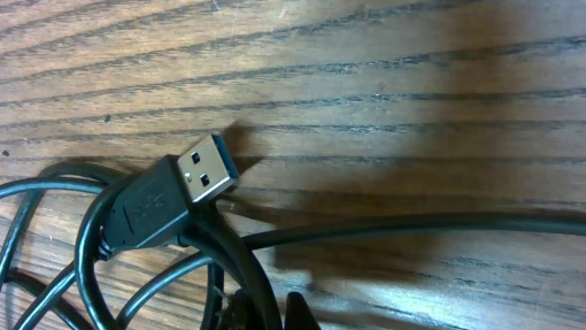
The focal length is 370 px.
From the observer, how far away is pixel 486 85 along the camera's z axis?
7.7cm

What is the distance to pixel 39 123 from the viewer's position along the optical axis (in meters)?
0.122

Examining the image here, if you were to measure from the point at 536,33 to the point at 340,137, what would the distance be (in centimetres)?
4.3

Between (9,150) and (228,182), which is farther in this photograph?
(9,150)

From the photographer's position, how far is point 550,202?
0.079 m

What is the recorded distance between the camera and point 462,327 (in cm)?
9.4

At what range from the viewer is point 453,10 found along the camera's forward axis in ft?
0.246

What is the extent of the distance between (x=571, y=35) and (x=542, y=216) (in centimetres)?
3.6

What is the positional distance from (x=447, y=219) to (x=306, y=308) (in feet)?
0.125

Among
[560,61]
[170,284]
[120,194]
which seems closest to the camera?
[560,61]

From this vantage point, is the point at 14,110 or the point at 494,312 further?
the point at 14,110

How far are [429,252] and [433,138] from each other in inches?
1.11

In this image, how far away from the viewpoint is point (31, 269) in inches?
5.87

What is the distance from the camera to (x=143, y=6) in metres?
0.097

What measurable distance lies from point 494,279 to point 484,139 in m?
0.034

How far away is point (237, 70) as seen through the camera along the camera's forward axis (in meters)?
0.094

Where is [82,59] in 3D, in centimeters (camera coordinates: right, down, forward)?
(-6.3, -3.1, 10.9)

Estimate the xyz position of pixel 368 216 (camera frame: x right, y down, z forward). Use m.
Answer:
(0.019, 0.013, 0.093)

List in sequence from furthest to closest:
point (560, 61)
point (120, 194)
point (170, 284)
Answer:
point (170, 284) > point (120, 194) > point (560, 61)

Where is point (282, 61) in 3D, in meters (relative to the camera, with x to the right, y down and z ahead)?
(-0.003, -0.025, 0.089)

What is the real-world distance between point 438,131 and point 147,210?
6.9 cm

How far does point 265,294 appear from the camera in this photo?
0.078 metres

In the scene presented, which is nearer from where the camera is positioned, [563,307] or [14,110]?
[563,307]
